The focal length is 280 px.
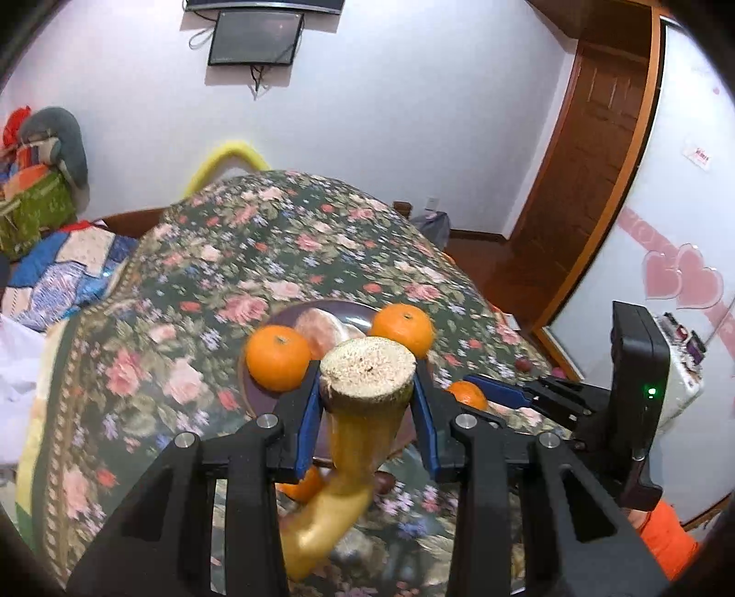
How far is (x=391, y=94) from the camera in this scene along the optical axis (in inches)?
48.04

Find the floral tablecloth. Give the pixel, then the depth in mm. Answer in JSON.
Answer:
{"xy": [184, 294], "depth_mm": 326}

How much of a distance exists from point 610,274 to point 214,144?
1.95m

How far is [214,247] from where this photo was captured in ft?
1.43

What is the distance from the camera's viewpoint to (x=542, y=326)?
4.200 feet

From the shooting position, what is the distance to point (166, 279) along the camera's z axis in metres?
0.33

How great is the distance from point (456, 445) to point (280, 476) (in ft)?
0.17

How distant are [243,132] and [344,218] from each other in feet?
3.23

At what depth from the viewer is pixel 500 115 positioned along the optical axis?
146.5cm

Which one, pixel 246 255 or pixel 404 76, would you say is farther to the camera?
pixel 404 76

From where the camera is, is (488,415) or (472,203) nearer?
(488,415)

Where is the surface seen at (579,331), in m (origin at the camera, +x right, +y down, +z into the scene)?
(1.029, 0.175, 1.090)

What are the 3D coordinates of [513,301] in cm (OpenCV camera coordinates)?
(94.1, 3.3, 167.0)

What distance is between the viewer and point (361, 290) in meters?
0.40

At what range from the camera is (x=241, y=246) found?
0.43 meters

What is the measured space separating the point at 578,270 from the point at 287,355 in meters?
1.35

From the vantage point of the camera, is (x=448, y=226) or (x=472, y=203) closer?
(x=448, y=226)

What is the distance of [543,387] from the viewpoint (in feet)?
0.60
